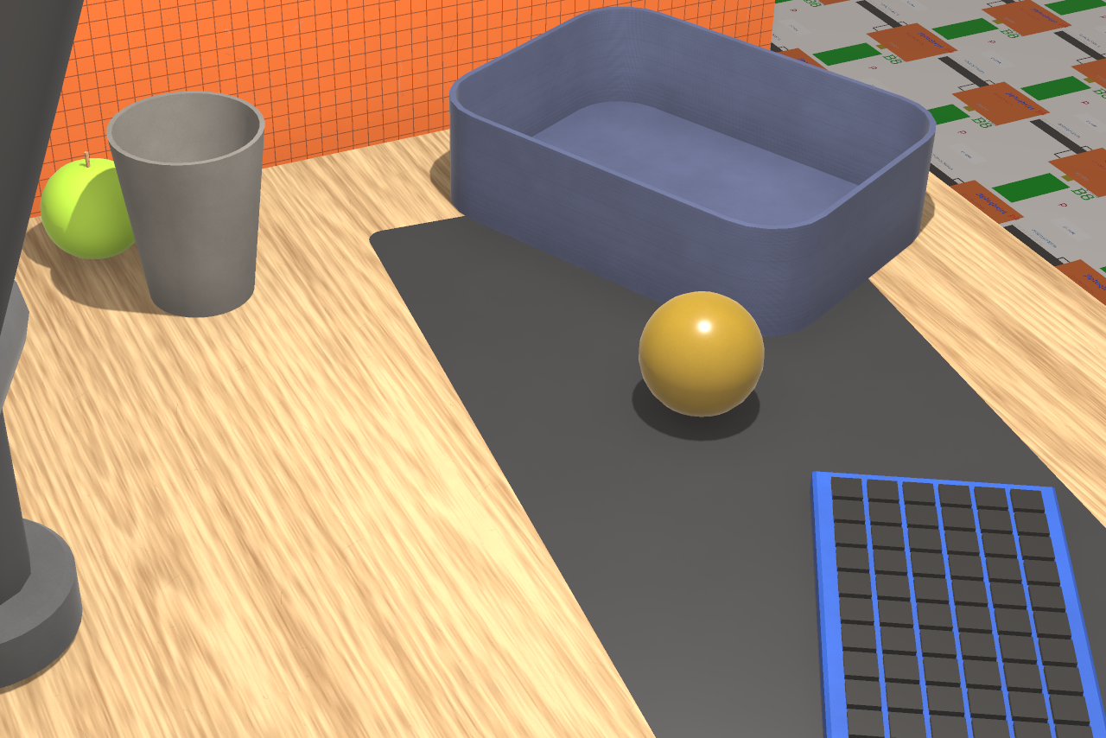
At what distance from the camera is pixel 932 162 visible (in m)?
2.840

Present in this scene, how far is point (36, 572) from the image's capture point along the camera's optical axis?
89.7 centimetres

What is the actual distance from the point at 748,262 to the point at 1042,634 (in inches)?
11.94

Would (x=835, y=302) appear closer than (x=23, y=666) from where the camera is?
No

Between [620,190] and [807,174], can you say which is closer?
[620,190]

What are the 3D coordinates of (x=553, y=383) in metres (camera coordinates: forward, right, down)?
(1.092, 0.000, 0.008)

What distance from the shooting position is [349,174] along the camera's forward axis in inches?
50.62

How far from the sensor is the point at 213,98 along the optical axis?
3.720ft

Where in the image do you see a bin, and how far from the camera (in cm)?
(696, 149), 131.9 cm

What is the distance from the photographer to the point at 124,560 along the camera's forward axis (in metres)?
0.958

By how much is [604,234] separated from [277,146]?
0.286m

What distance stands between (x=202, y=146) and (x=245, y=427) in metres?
0.201

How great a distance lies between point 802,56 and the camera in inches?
123.07

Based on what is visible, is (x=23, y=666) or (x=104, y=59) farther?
(x=104, y=59)

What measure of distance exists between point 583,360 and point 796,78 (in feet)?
0.965

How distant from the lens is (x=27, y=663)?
878mm

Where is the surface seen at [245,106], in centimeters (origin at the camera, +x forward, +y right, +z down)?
(112.4, -18.5, -15.8)

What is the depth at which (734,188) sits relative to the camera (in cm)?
127.5
